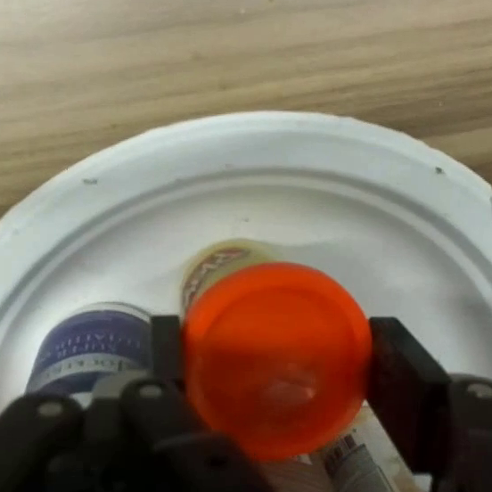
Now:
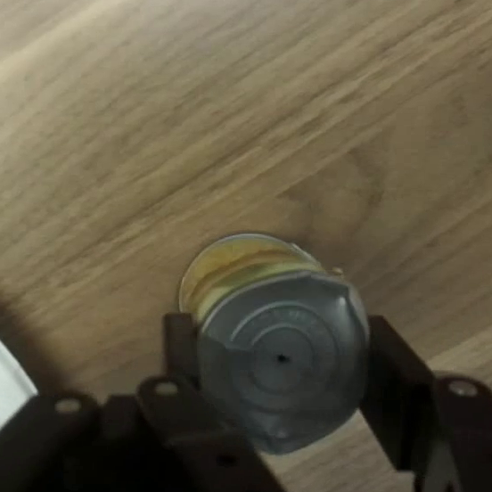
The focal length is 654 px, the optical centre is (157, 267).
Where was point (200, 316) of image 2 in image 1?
moved
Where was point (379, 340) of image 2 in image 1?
on the gripper
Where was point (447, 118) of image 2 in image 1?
out of view
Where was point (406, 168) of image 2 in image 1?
out of view
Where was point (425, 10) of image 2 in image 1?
out of view
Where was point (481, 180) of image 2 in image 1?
out of view
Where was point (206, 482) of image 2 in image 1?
on the gripper
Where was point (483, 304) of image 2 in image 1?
out of view
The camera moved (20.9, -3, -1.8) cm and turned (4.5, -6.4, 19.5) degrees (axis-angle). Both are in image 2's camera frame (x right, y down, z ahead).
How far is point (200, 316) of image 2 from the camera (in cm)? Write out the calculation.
Same point in image 1: it moved, so can't triangulate
Depth by eye ≈ 16.4 cm
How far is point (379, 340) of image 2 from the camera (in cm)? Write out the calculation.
Same point in image 1: it moves with the camera, so can't triangulate
Depth by eye ≈ 15.3 cm
